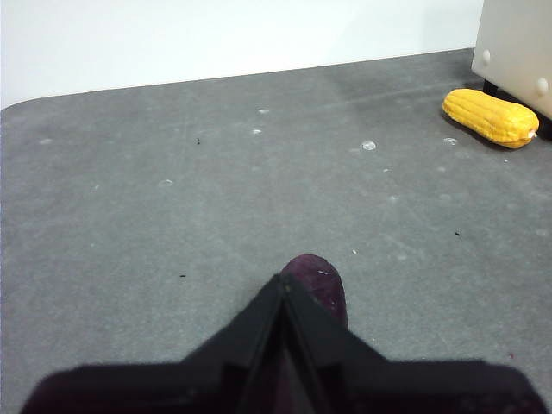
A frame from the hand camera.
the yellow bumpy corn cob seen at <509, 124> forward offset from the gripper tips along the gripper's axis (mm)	297
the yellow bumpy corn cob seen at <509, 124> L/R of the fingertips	right
